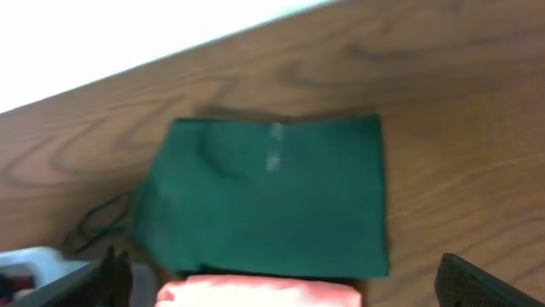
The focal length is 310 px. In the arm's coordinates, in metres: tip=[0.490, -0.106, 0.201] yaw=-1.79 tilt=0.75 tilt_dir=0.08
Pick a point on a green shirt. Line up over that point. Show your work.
Green shirt: at (267, 193)
Spot straight below the gripper: (341, 262)
Error right in the image ~ -0.069 m
Error up in the image ~ 0.063 m
Image right, in the arm's axes = (cos(yaw), sin(yaw)) = (cos(-1.79), sin(-1.79)) = (-0.217, -0.976)
Image up, in the arm's axes = (-sin(yaw), cos(yaw)) = (0.976, -0.217)
Move = error right * image right + error up * image up = -0.069 * (-0.217, -0.976) + 0.063 * (0.976, -0.217) = (0.076, 0.054) m
Goal = tip + move = (0.490, -0.106) + (0.076, 0.054) = (0.566, -0.052) m
Length of the move = sqrt(0.076**2 + 0.054**2) = 0.093 m
Lined up already (within 0.02 m)? 0.093 >= 0.02, so no
